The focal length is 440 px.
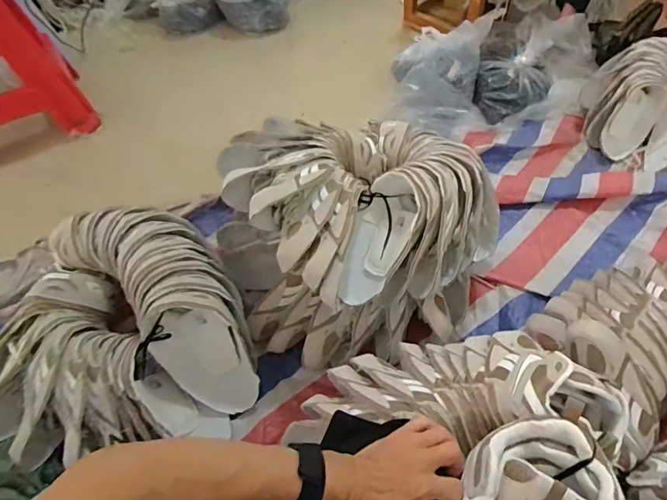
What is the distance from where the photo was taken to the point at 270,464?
394 millimetres

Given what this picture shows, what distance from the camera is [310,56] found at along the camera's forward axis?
4.875ft

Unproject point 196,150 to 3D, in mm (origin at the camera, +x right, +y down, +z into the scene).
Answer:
(-483, -360, 1652)

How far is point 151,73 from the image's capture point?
5.273ft

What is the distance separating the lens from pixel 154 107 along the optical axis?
5.084ft

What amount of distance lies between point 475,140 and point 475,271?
41.0 centimetres

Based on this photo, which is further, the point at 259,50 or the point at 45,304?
the point at 259,50

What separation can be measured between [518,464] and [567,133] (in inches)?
41.83

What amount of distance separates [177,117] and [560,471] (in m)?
1.52

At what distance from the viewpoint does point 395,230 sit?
0.81 m

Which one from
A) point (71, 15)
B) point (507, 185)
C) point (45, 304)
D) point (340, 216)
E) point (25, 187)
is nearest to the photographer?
point (340, 216)

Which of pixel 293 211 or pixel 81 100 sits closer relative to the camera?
pixel 293 211

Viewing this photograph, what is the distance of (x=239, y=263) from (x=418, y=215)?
41.5 centimetres

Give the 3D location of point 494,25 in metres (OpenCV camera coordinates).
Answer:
(0.487, -0.677, 1.286)

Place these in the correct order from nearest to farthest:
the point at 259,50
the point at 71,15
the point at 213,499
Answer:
1. the point at 213,499
2. the point at 259,50
3. the point at 71,15

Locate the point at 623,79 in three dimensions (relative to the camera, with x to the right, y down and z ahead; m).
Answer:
(0.749, -0.440, 1.067)

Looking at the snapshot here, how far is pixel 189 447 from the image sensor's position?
1.220 feet

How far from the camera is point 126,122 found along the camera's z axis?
4.945ft

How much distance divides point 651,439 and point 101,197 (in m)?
1.58

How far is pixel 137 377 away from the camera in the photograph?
82.0cm

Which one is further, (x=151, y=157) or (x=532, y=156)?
(x=151, y=157)

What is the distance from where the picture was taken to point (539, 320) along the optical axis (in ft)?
2.63

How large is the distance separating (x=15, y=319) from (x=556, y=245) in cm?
108.9
